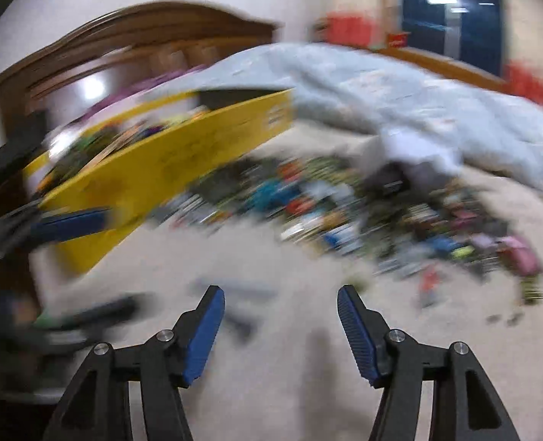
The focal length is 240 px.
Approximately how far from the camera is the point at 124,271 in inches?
7.34

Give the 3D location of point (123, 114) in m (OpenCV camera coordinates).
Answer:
(-0.347, -0.249, 0.426)

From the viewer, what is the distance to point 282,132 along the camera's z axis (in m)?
0.472

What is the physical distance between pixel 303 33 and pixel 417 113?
7.708ft

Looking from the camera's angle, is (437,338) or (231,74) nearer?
(437,338)

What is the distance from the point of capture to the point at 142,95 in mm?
763

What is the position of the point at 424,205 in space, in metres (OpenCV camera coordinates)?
(0.173, -0.019, 0.224)

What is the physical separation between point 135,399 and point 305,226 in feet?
0.643

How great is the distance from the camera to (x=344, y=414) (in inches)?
3.70

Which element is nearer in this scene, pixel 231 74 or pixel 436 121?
pixel 436 121

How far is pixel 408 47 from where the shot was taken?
1681mm

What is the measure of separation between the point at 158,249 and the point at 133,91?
1.020 metres

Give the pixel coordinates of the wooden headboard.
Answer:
(122, 30)

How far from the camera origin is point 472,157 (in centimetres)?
34.0

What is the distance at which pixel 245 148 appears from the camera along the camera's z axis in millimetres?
387

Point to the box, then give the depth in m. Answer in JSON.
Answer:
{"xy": [183, 163], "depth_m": 0.272}

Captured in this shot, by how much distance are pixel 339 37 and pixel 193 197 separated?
2521 mm

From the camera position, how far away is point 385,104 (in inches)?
17.33
